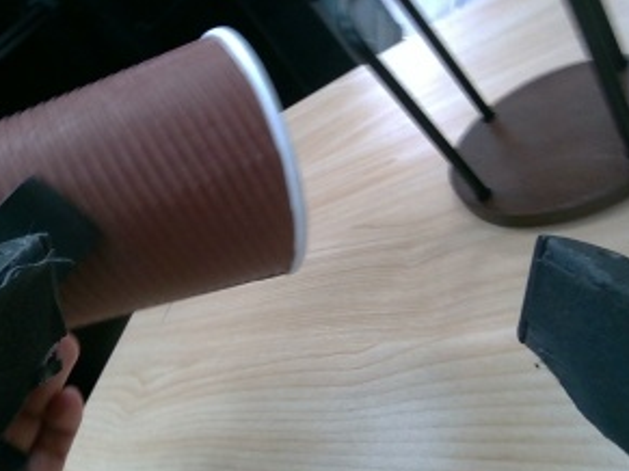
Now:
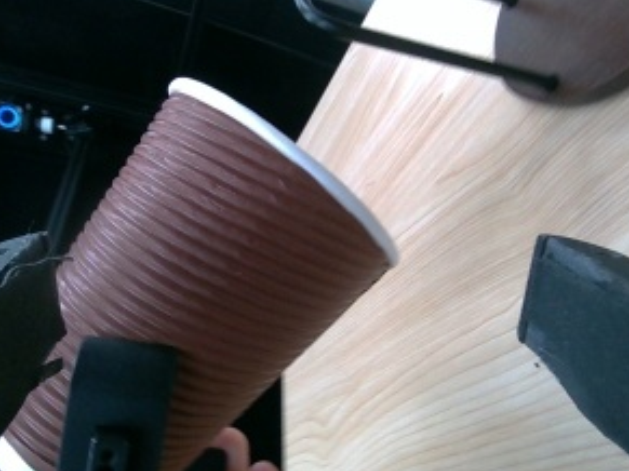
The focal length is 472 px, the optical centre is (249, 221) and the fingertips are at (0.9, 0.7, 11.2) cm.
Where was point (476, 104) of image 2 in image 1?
[418, 181]
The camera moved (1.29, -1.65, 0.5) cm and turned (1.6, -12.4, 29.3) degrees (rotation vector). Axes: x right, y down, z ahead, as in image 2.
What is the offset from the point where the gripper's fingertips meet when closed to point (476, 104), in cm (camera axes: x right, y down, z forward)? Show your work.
Match in image 1: (418, 181)
Lens distortion: small
Corrected for the turn = (418, 181) rotated by (-1.6, 12.4, -29.3) degrees = (495, 78)
Shift in y = 78 - 104 = -26 px
Pixels from centre = 78 - 221 = -143 px
Depth = (focal length × move down - pixels from centre × move ahead) / shift = (472 × (-1.65) - (-143) × 0.5) / (-26) = (-778.8 - (-71.5)) / (-26) = -707.3 / (-26) = 27.2 cm
Right of the camera = (x - centre x) × depth / focal length = (476 - 249) × 27.2 / 472 = 13.1 cm
Down from the camera = (y - centre y) × depth / focal length = (104 - 221) × 27.2 / 472 = -6.7 cm
From the fingertips = (right, down, depth) - fingertips = (13.1, -6.7, 27.2) - (0.9, 0.7, 11.2) = (12.2, -7.4, 16.0) cm
Between the fingers? no
